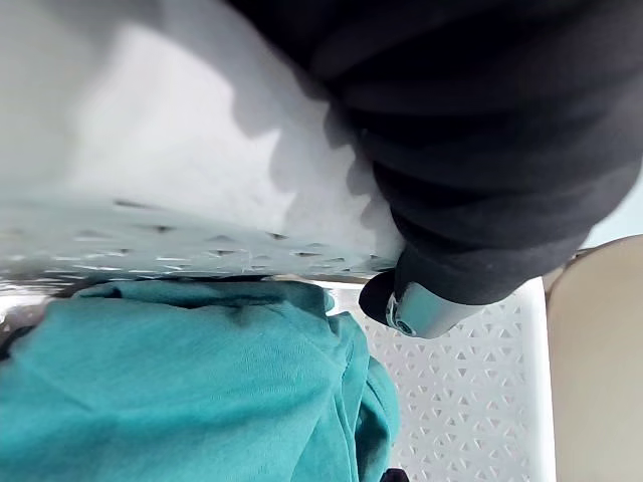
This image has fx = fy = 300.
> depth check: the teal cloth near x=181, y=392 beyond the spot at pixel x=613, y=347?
no
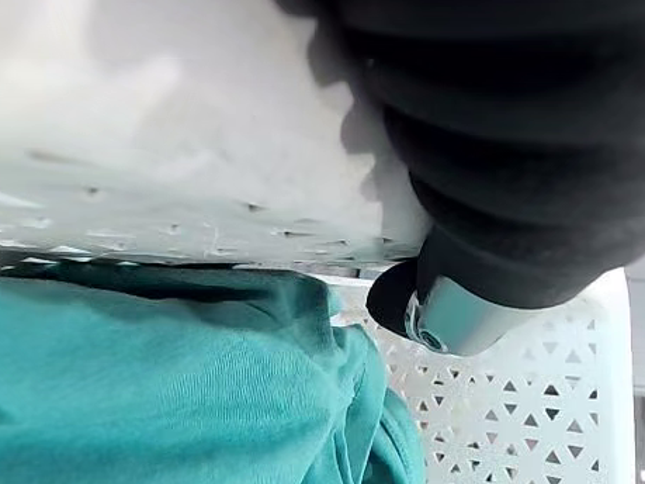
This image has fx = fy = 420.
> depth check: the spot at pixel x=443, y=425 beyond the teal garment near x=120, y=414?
yes
